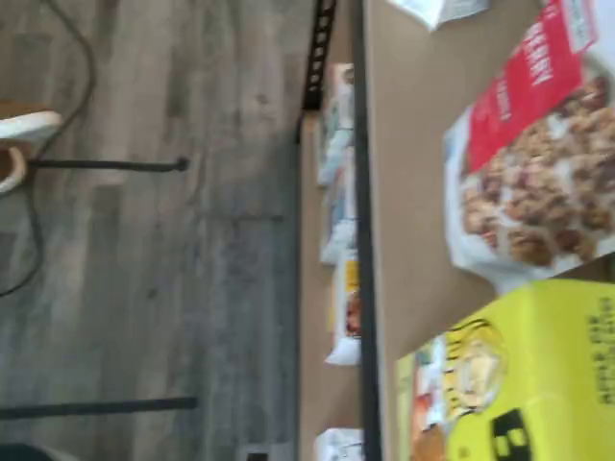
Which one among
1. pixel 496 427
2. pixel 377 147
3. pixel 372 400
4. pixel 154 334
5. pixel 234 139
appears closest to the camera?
pixel 496 427

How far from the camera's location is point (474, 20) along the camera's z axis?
0.433 m

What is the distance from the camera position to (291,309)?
1.097m

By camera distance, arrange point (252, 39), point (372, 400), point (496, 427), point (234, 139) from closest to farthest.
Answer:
1. point (496, 427)
2. point (372, 400)
3. point (234, 139)
4. point (252, 39)

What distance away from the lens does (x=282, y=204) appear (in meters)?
1.179

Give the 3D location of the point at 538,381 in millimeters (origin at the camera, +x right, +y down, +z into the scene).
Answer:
(70, 44, 183)

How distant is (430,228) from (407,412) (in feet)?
0.395

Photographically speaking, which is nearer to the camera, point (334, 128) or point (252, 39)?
point (334, 128)

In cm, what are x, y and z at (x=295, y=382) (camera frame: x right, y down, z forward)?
(-3.6, 25.6, 104.6)

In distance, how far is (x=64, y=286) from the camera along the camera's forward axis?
3.510ft

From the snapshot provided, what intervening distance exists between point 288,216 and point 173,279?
25.8cm

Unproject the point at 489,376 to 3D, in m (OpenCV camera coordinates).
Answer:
(0.063, 0.050, 0.212)

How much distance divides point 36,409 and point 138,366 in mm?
177

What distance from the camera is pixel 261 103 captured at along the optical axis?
1270 mm

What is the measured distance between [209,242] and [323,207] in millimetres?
234

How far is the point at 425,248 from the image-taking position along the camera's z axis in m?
0.361

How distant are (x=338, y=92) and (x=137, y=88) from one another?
52.3 cm

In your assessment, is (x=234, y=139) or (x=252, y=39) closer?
(x=234, y=139)

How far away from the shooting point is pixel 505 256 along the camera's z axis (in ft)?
1.054

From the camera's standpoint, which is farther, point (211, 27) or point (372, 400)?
point (211, 27)

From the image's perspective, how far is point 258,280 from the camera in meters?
1.111

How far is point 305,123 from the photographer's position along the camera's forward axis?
115.9 centimetres

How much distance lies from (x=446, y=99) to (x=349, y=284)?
44.8 cm
